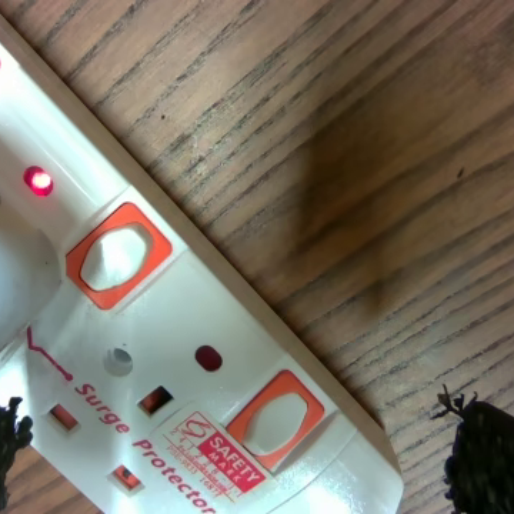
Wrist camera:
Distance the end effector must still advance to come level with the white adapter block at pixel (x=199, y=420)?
0.013 m

